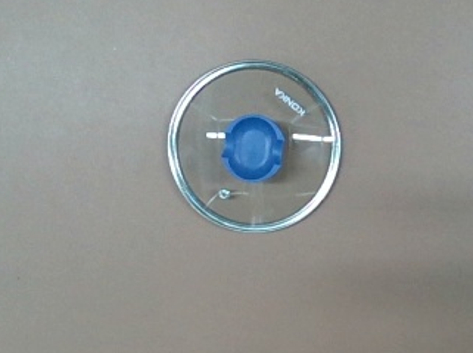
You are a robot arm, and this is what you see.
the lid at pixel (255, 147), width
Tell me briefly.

17.2 cm wide.

